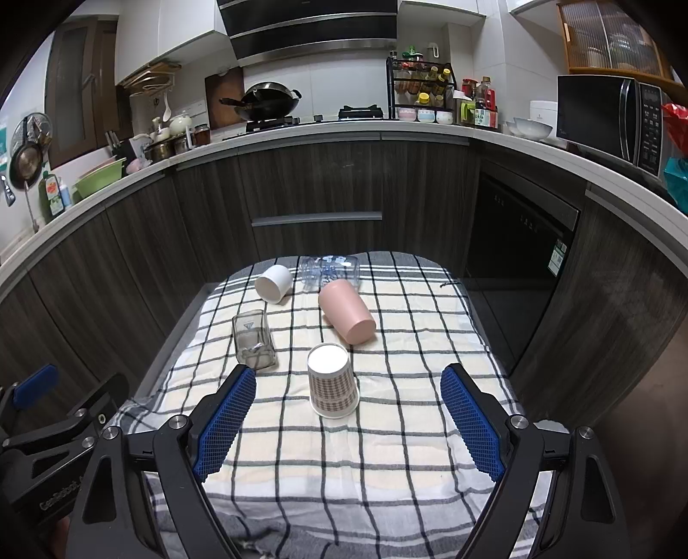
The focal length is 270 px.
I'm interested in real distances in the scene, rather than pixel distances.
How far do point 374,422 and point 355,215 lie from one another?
36.58 inches

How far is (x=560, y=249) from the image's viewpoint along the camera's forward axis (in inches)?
18.40

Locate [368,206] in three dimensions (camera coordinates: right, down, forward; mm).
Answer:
(89, -376, 1076)

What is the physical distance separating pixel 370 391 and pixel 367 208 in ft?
2.864

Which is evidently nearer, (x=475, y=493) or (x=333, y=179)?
(x=475, y=493)

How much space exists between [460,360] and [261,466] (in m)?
0.350

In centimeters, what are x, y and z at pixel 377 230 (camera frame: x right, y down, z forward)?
(13.0, -28.6, 113.8)

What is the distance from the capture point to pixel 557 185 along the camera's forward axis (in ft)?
1.445

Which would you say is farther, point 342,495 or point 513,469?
point 342,495

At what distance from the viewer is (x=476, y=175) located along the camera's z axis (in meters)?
0.916

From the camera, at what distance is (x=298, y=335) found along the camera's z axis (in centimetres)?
48.3

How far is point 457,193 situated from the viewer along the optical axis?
995mm

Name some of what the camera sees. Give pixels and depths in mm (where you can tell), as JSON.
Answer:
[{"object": "microwave", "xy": [606, 118]}, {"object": "checked paper cup", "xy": [333, 382], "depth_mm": 308}, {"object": "wok", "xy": [267, 101], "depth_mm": 935}, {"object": "checked cloth", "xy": [387, 452], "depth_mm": 297}]

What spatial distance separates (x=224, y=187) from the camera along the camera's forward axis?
3.403 feet

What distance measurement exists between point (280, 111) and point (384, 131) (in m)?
0.578

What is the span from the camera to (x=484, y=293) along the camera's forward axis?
38.63 inches

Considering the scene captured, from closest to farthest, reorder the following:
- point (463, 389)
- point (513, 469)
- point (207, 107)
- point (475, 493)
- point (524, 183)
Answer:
point (513, 469) < point (463, 389) < point (475, 493) < point (524, 183) < point (207, 107)

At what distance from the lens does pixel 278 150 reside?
3.070 ft
